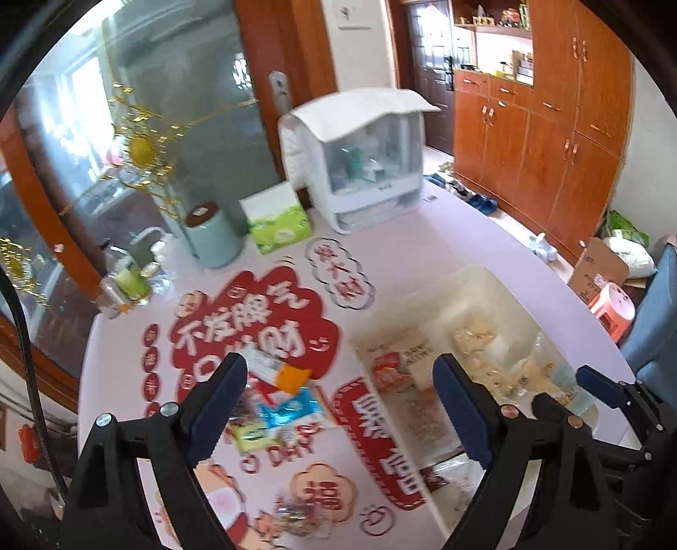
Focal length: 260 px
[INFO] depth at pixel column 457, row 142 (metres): 1.77
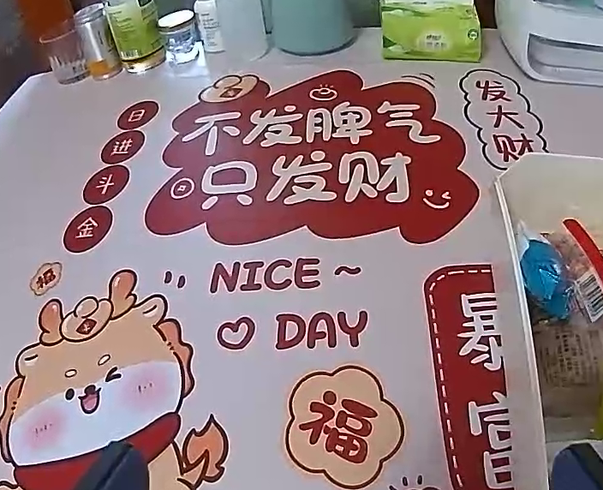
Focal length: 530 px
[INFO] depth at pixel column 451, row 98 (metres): 0.59
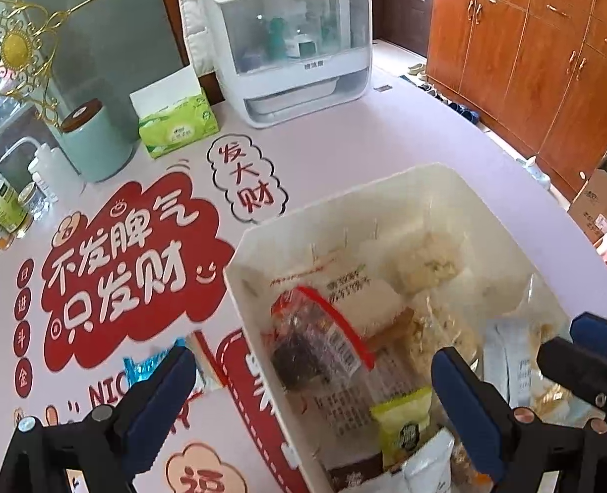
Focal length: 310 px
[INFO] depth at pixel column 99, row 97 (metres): 0.45
